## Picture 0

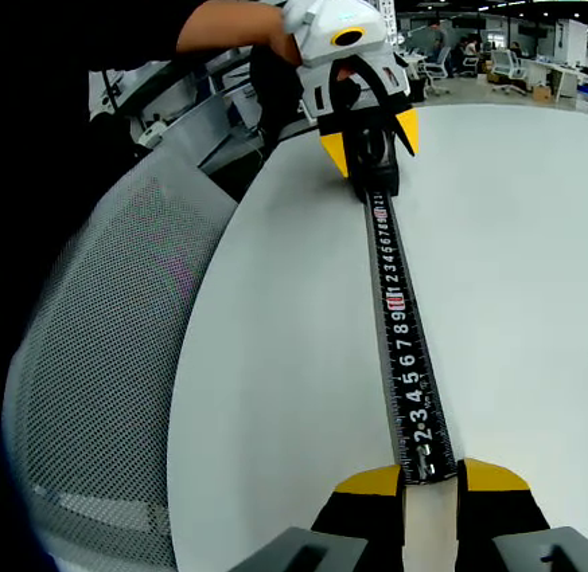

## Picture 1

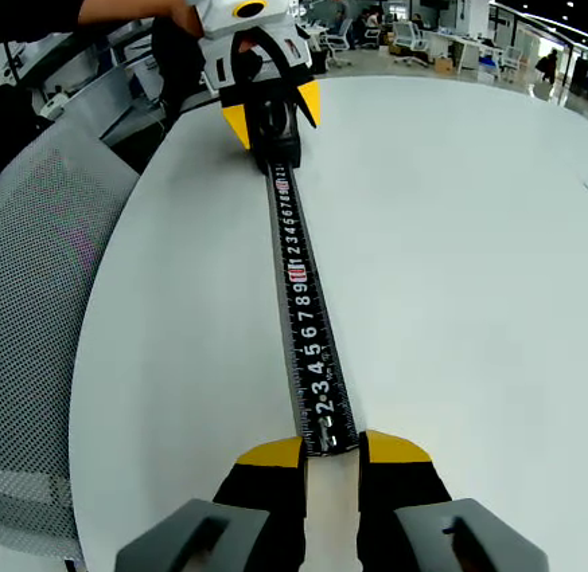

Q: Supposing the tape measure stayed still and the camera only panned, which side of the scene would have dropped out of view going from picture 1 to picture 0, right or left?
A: Right.
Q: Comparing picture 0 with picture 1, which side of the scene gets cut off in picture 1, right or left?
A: Left.
